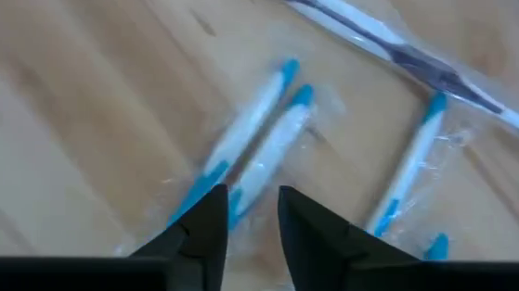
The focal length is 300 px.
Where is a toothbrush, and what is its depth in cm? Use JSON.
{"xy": [232, 144], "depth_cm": 14.7}
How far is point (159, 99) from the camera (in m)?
0.15
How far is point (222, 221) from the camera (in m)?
0.08
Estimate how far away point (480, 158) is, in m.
0.15
